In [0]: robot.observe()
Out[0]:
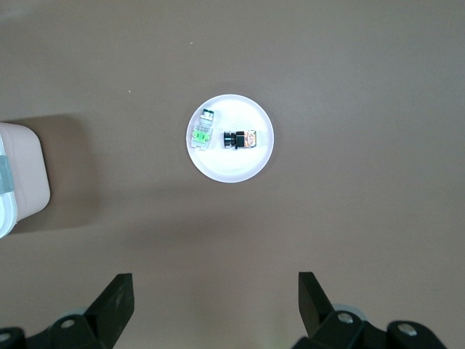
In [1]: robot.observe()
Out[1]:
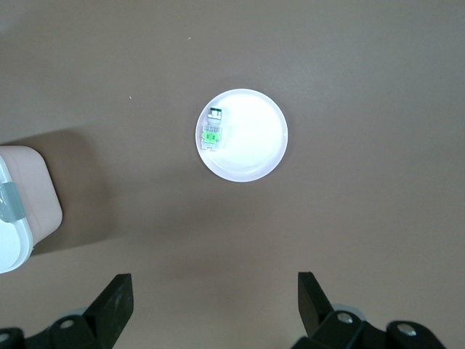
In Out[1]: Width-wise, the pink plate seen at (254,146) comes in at 19cm.
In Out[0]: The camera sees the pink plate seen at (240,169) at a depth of 61cm.
